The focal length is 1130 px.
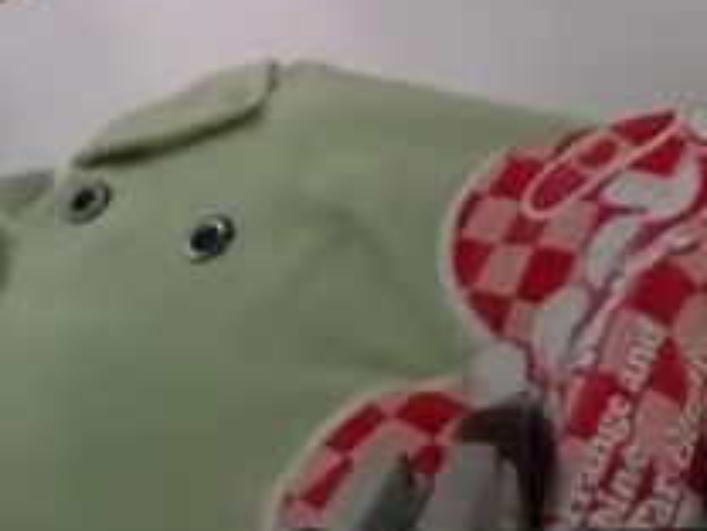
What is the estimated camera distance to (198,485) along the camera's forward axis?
0.26 meters

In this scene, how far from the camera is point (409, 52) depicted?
456 mm

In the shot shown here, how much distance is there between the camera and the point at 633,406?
22.1cm

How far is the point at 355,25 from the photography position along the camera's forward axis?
0.50m

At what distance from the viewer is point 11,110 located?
23.37 inches

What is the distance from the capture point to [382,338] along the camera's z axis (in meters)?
0.27

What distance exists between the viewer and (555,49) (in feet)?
1.34
